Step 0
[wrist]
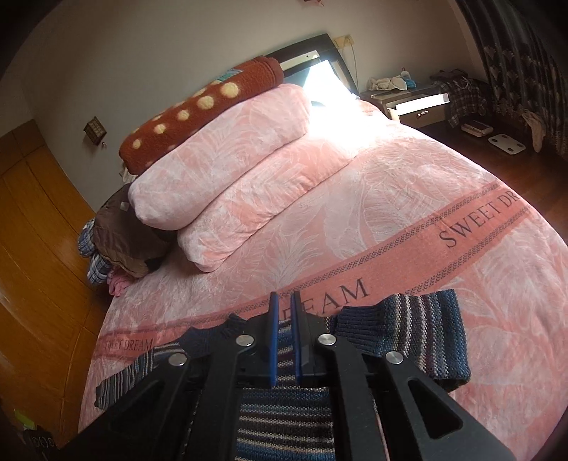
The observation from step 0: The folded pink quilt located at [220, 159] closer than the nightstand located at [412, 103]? Yes
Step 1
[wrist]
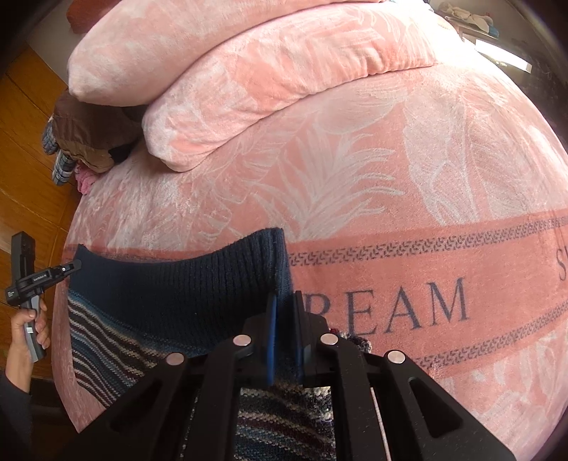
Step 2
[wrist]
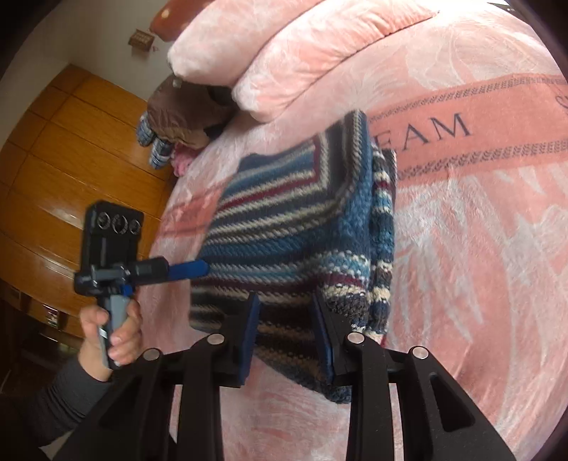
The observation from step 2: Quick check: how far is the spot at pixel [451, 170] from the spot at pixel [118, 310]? roughly 13.9 inches
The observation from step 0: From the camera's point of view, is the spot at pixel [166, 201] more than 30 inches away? No
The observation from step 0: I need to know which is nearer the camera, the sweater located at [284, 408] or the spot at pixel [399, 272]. the sweater located at [284, 408]
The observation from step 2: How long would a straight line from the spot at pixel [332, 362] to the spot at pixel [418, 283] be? 4.6 inches or so.
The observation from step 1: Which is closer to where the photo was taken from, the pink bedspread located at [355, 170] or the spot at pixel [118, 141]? The pink bedspread located at [355, 170] is closer.
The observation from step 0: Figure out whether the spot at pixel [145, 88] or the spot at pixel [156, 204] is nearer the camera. It looks like the spot at pixel [156, 204] is nearer.
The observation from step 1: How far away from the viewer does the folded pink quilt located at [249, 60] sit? About 8.6 inches from the camera.
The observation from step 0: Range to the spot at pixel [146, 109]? Maybe 49.0 inches.
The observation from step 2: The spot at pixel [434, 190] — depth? The depth is 6.2 inches.
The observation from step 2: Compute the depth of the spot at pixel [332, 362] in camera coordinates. I'd estimate 2.7 inches.
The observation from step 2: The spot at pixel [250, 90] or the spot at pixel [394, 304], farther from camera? That would be the spot at pixel [250, 90].
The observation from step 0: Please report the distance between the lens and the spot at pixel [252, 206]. Approximately 22.6 inches.
